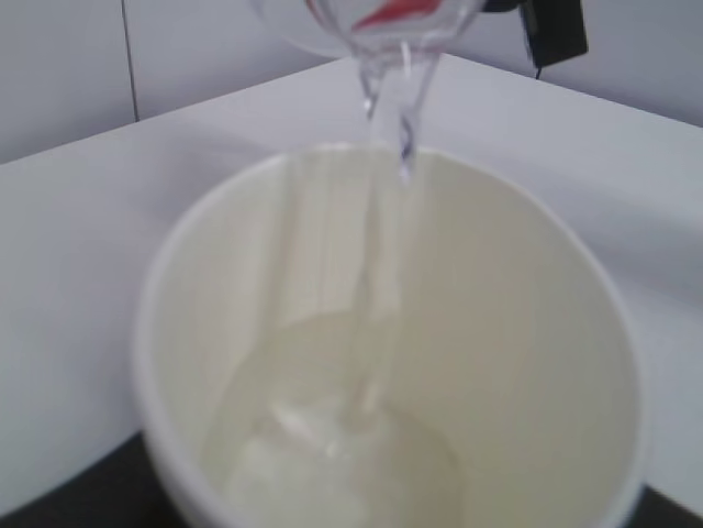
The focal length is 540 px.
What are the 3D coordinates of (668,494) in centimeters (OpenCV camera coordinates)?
(11.1, 8.7, 19.0)

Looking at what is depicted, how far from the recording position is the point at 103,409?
19.2 cm

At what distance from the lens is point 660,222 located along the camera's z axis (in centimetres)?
36.2

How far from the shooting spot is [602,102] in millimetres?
576

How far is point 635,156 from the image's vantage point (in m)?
0.457

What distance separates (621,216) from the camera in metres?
0.363

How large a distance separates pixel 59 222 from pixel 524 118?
39.9 centimetres

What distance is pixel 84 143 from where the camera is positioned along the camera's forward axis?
358mm

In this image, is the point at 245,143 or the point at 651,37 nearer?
the point at 245,143

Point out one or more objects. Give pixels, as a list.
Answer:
- stream [390, 122]
- cup [527, 331]

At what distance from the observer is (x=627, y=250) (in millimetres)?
327

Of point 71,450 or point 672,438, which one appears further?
point 672,438

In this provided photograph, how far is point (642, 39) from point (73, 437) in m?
0.582

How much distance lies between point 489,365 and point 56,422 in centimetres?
15.1

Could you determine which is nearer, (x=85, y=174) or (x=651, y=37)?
(x=85, y=174)

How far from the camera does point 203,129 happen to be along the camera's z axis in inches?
15.66

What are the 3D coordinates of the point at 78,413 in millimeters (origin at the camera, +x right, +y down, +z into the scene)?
(-95, 58, 189)

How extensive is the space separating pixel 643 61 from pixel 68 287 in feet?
1.808
